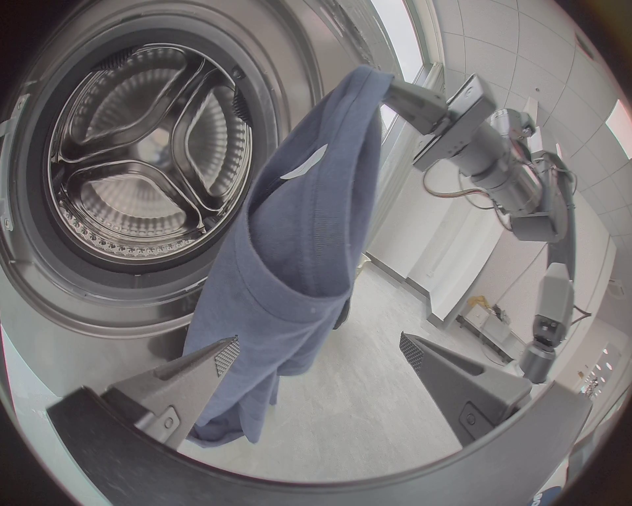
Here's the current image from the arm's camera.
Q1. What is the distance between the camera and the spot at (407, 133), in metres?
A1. 1.462 m.

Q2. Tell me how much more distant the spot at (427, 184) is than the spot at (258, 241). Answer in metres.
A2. 1.804 m.

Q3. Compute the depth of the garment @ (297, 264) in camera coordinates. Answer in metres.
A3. 0.102 m.

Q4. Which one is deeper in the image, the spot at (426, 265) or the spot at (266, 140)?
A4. The spot at (426, 265).

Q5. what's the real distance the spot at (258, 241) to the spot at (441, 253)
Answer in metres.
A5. 2.606 m.

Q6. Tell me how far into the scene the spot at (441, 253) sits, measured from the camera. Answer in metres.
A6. 2.022 m.

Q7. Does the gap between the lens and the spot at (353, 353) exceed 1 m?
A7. No.

